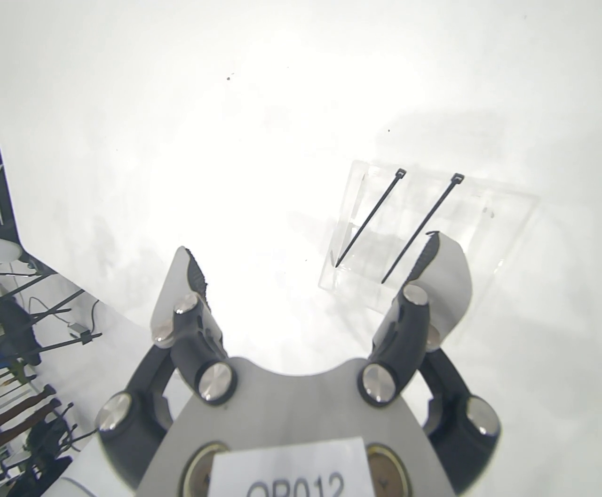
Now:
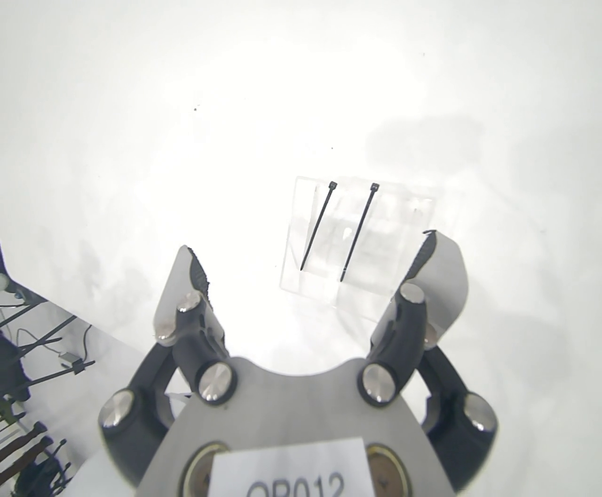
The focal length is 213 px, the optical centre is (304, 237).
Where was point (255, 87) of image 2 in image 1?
[303, 53]
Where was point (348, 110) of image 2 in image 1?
[417, 85]
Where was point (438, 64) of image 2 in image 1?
[542, 33]
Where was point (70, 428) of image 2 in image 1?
[77, 392]
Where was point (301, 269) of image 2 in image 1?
[336, 266]
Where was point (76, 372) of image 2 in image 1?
[84, 343]
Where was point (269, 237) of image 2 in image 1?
[303, 228]
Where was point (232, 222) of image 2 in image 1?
[261, 209]
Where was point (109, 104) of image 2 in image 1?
[131, 69]
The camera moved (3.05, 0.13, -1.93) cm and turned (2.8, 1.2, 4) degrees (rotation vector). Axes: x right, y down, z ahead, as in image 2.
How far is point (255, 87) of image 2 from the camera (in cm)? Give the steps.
In image 1: (303, 53)
Lens distortion: small
Corrected for the turn = (303, 53) rotated by (-2.8, -1.2, -4) degrees = (287, 71)
Shift in x = 287 - 255 = 32 px
Pixels from centre = 287 - 304 = -17 px
Depth = (focal length * move right - pixels from centre * move ahead) / shift = (213 * 3.05 - (-17) * (-1.93)) / 32 = (649.65 - 32.81) / 32 = 616.84 / 32 = 19.3 cm
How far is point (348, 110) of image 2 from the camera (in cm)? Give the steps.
In image 1: (417, 85)
Lens distortion: small
Corrected for the turn = (417, 85) rotated by (-2.8, -1.2, -4) degrees = (398, 95)
Shift in x = 398 - 348 = 50 px
Pixels from centre = 398 - 304 = 94 px
Depth = (focal length * move right - pixels from centre * move ahead) / shift = (213 * 3.05 - 94 * (-1.93)) / 50 = (649.65 - (-181.42)) / 50 = 831.07 / 50 = 16.6 cm
